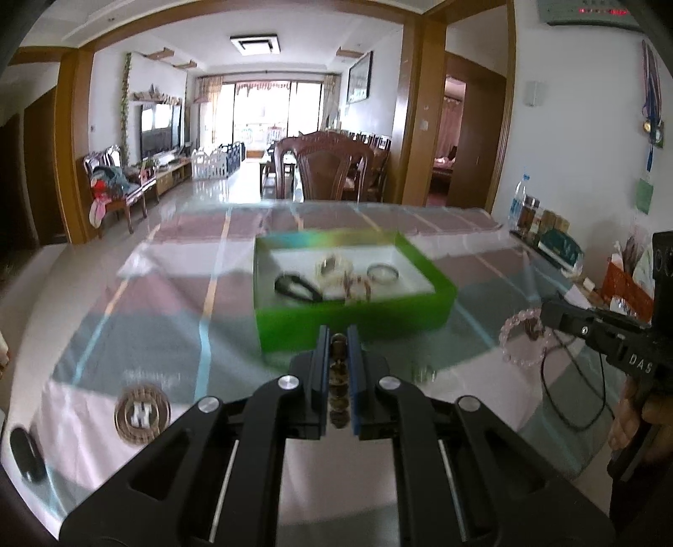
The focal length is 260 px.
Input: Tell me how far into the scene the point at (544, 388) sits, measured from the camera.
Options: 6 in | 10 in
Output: 10 in
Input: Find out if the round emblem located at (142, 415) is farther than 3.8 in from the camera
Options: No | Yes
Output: Yes
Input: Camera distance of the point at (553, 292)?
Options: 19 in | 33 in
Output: 19 in
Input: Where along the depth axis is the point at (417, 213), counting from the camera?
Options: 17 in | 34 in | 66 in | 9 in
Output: 34 in
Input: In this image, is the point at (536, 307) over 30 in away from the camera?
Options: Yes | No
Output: No
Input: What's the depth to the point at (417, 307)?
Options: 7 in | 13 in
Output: 13 in
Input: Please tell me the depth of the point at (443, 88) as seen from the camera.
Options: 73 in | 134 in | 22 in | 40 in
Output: 73 in
